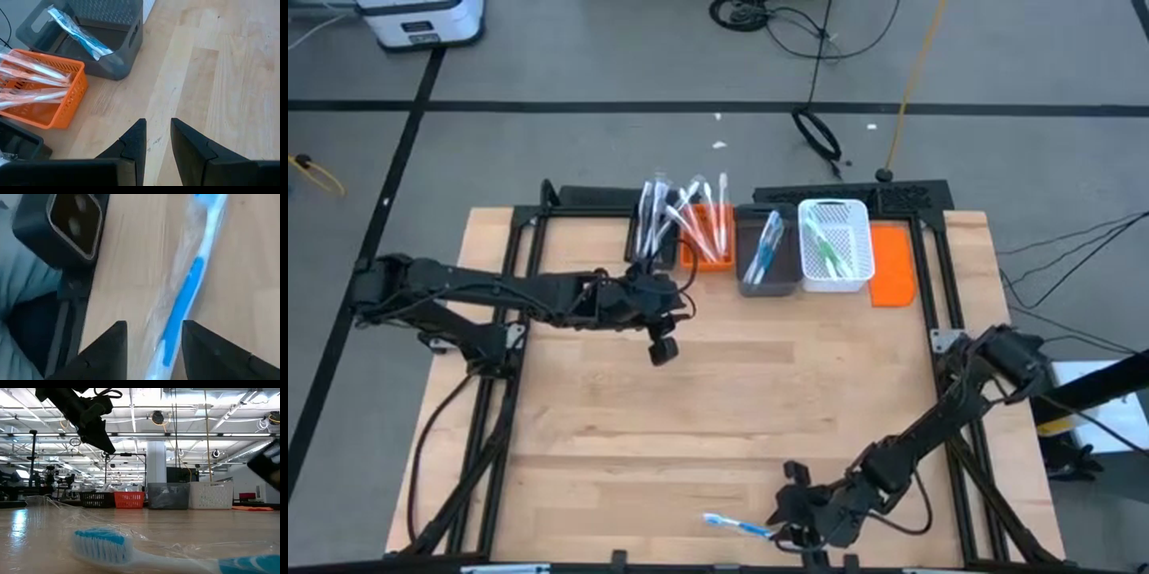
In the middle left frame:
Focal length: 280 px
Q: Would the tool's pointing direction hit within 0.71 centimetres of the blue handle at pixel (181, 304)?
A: No
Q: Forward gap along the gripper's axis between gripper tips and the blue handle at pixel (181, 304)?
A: 31 millimetres
